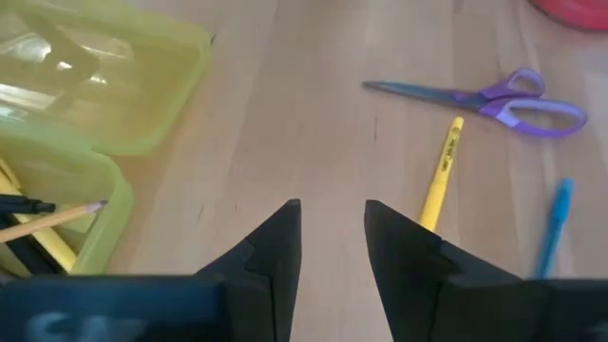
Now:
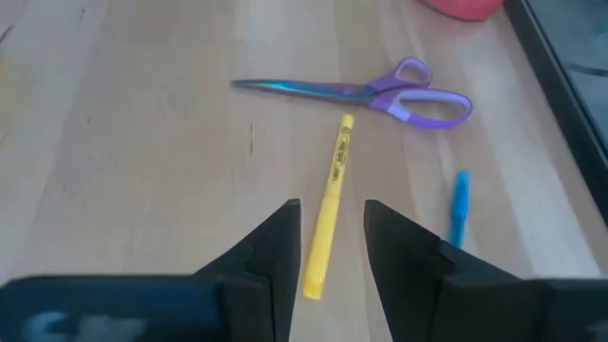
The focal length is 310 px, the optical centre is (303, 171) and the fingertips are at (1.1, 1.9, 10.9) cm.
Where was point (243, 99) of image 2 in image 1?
[370, 98]
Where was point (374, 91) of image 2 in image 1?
[485, 99]
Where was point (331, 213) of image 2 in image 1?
[438, 197]
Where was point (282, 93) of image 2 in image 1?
[403, 95]
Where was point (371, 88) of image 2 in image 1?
[483, 96]
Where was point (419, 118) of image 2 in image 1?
[527, 126]
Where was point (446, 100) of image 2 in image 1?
[557, 111]
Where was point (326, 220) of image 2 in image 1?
[433, 204]
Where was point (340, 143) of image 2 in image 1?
[450, 141]
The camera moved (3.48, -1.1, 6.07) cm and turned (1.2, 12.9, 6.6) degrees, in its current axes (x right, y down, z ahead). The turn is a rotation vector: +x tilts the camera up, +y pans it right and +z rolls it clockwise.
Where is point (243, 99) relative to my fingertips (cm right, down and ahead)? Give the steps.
In image 1: (370, 98)
Lens distortion: small
Without the rotation = (370, 98) rotated by (-1.2, -12.9, -6.6) degrees = (291, 103)
Parallax in x = 291 − 243 = 48 px
Pixels from centre = 291 − 303 = -12 px
Depth = (focal length × move right − pixels from centre × move ahead) / parallax = (310 × 3.48 − (-12) × 6.07) / 48 = (1078.8 − (-72.84)) / 48 = 1151.64 / 48 = 24.0 cm
Right of the camera = (x − centre x) × depth / focal length = (243 − 303) × 24.0 / 310 = -4.6 cm
Down from the camera = (y − centre y) × depth / focal length = (99 − 171) × 24.0 / 310 = -5.6 cm
From the fingertips = (right, down, depth) − fingertips = (-4.6, -5.6, 24.0) − (1.1, 1.9, 10.9) = (-5.7, -7.5, 13.1) cm
Between the fingers? no
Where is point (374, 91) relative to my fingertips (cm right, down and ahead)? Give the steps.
In image 1: (485, 99)
Lens distortion: small, but there's too little parallax to triangulate reliably
Estimated depth ≈ 26.7 cm
Right of the camera = (x − centre x) × depth / focal length = (374 − 303) × 26.7 / 310 = 6.1 cm
Down from the camera = (y − centre y) × depth / focal length = (91 − 171) × 26.7 / 310 = -6.9 cm
From the fingertips = (right, down, depth) − fingertips = (6.1, -6.9, 26.7) − (1.1, 1.9, 10.9) = (5.0, -8.8, 15.8) cm
Between the fingers? no
